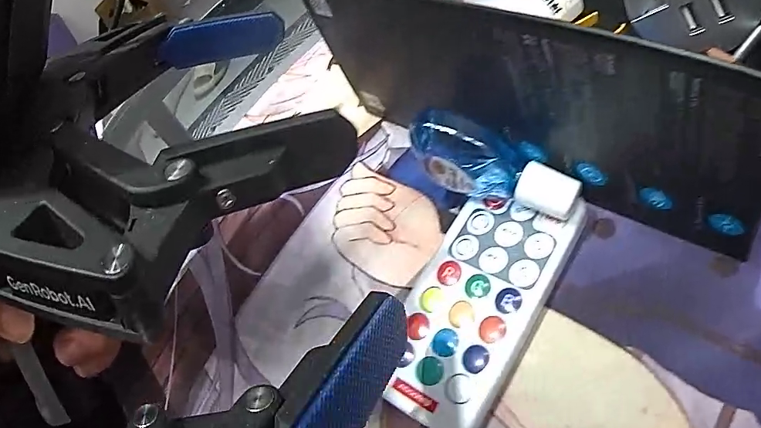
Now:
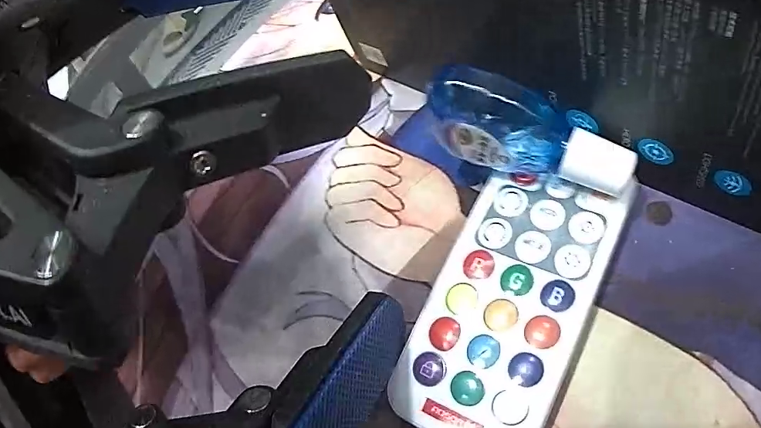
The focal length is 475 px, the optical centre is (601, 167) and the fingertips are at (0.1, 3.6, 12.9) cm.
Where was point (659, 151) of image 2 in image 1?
[594, 174]
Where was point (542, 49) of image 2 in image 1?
[505, 94]
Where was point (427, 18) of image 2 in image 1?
[412, 71]
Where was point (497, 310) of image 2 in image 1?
[459, 310]
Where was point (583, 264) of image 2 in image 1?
[533, 275]
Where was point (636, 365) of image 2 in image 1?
[576, 358]
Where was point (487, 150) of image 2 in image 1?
[457, 179]
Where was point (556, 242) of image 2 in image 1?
[512, 257]
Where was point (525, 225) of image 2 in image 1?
[489, 242]
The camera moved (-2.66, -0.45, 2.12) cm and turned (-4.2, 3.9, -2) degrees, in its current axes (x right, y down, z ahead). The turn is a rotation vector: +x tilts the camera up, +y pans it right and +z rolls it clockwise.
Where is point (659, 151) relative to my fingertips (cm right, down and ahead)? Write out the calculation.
Same point in image 1: (594, 174)
Lens distortion: small
With the camera's turn undone = (594, 174) rotated by (4.2, -3.9, 2) degrees = (562, 138)
Shift in x = 562 - 659 = -97 px
Pixels from centre = 562 - 601 = -39 px
Depth = (focal length · move right - pixels from centre · move ahead) / shift = (475 · (-2.66) - (-39) · 2.12) / (-97) = (-1263.5 - (-82.68)) / (-97) = -1180.82 / (-97) = 12.2 cm
Right of the camera = (x - centre x) · depth / focal length = (659 - 601) · 12.2 / 475 = 1.5 cm
Down from the camera = (y - centre y) · depth / focal length = (151 - 167) · 12.2 / 475 = -0.4 cm
Offset = (right, down, depth) - fingertips = (1.5, -0.4, 12.2) - (0.1, 3.6, 12.9) = (1.4, -4.0, -0.7) cm
Would the fingertips close on that exact spot? no
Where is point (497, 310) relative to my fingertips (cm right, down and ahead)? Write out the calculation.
Same point in image 1: (459, 310)
Lens distortion: too large to triangulate
Estimated depth ≈ 11.2 cm
Right of the camera ≈ -2.6 cm
Down from the camera ≈ 3.6 cm
Offset = (right, down, depth) - fingertips = (-2.6, 3.6, 11.2) - (0.1, 3.6, 12.9) = (-2.7, 0.0, -1.7) cm
Would the fingertips close on that exact spot? maybe
